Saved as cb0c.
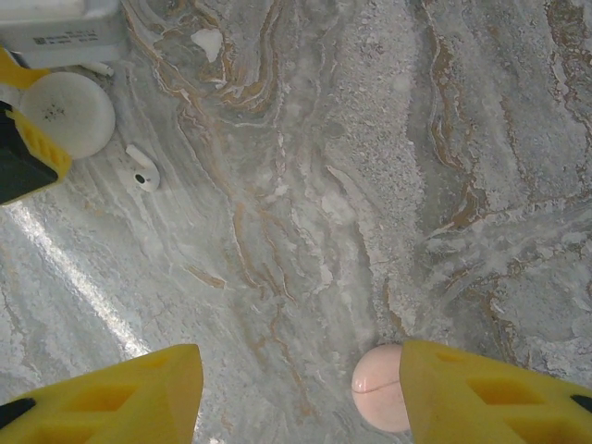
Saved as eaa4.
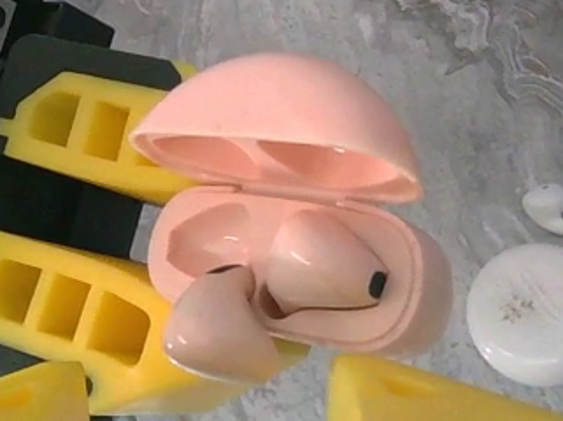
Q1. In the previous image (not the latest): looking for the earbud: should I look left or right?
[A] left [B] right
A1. A

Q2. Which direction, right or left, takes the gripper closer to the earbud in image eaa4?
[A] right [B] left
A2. A

